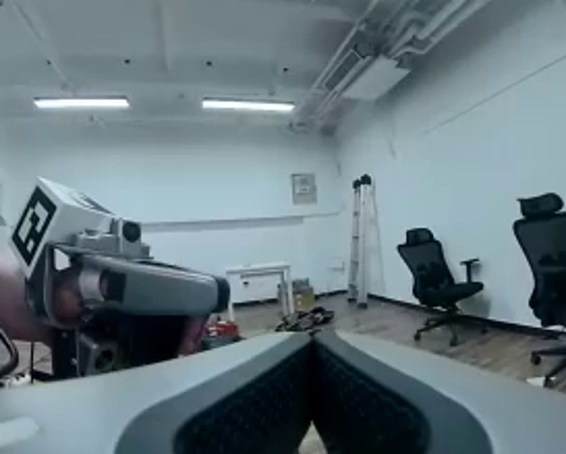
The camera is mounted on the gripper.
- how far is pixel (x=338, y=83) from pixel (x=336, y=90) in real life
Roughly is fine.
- ~14 cm
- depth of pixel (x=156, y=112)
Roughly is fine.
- Looks like 451 cm.
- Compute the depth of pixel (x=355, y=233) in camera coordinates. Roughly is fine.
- About 468 cm from the camera.
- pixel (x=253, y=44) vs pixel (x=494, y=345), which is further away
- I'd go with pixel (x=253, y=44).
